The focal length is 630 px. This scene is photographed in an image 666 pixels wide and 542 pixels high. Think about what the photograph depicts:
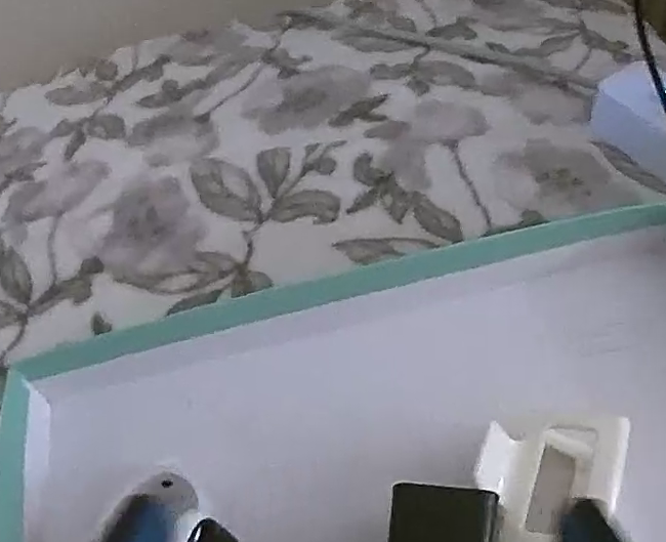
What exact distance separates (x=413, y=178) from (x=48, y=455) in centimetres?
21.2

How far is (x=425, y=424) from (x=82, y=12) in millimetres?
420

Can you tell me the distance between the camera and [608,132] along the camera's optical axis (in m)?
0.311

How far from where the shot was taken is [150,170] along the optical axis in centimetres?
34.2

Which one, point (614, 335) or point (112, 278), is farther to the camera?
point (112, 278)

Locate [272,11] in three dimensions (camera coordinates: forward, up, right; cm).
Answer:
(47.6, 20.9, -5.0)

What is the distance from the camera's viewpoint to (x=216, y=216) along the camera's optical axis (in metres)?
0.310

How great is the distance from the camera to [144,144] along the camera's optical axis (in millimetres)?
359

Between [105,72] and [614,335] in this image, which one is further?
[105,72]

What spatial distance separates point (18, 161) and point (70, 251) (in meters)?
0.113

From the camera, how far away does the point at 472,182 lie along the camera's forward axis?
304 millimetres

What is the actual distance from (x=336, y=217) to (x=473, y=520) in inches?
6.79

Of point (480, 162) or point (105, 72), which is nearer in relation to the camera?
point (480, 162)

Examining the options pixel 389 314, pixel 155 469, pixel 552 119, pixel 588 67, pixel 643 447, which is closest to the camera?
pixel 643 447

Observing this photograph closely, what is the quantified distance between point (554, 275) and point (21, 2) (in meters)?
0.445

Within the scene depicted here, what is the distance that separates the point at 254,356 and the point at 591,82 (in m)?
0.259

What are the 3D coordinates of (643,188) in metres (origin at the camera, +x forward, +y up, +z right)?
(0.290, 0.045, 0.156)

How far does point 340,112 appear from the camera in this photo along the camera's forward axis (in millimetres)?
351

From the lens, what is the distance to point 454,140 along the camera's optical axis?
12.77 inches

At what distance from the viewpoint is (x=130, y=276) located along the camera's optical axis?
0.294 meters

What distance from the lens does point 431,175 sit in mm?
310

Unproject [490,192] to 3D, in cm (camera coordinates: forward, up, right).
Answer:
(29.9, 3.9, 7.6)

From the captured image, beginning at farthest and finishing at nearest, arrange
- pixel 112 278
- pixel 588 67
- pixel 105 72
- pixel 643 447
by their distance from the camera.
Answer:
pixel 105 72, pixel 588 67, pixel 112 278, pixel 643 447
